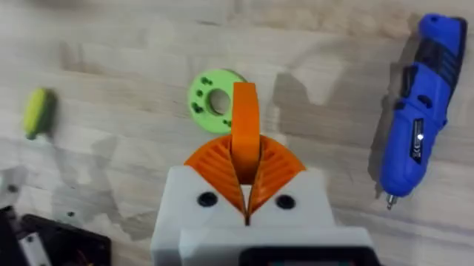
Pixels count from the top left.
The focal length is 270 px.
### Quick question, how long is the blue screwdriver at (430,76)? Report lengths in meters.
0.203

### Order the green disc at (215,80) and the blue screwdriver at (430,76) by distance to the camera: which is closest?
blue screwdriver

